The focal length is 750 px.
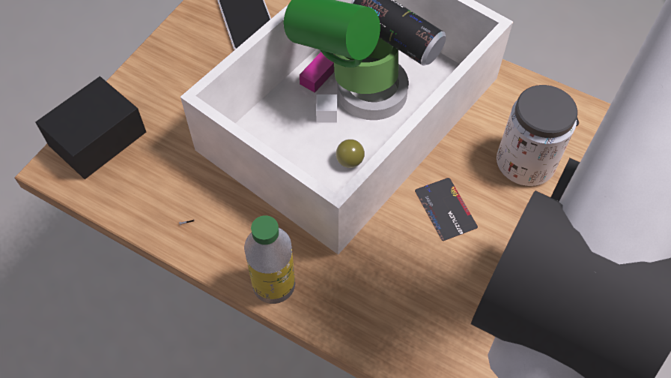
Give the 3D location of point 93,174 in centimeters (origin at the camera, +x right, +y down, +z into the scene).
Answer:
(-33.5, -2.0, 103.3)

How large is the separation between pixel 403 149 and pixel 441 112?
88 millimetres

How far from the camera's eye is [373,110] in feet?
3.476

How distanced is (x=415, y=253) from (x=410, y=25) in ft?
0.998

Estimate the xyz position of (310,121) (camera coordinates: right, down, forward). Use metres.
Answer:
(-0.036, -0.097, 1.077)

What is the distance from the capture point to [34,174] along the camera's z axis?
1.033 m

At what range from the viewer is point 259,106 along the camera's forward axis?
3.581 feet

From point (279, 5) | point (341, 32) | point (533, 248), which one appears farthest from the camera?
point (279, 5)

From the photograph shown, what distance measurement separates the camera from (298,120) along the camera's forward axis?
3.539 ft

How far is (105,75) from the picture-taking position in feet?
7.291

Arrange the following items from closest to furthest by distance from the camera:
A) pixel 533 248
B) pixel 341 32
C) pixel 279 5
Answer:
pixel 533 248 → pixel 341 32 → pixel 279 5

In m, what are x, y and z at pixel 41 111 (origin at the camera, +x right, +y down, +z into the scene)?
(-0.848, -0.224, 2.152)

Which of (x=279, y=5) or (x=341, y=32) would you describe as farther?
(x=279, y=5)

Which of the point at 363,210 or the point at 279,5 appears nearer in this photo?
the point at 363,210

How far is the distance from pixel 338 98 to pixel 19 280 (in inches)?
46.15

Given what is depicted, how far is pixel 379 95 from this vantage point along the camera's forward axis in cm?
110.3

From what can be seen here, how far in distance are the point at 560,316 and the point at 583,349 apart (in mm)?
25

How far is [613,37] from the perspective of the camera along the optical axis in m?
2.304

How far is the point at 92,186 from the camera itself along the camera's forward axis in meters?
1.023

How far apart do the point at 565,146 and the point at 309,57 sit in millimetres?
409

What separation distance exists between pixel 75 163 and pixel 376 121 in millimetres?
420

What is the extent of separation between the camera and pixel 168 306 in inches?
72.38
